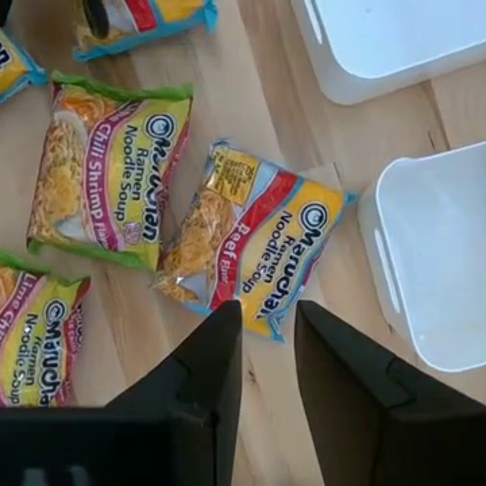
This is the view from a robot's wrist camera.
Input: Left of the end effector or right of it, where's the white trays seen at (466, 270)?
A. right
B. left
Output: A.
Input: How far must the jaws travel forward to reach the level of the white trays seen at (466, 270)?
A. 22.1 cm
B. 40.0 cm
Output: A.
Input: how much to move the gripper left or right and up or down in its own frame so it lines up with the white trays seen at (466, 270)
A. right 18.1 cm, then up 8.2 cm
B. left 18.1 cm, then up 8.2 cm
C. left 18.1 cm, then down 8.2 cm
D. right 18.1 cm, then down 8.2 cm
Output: D.
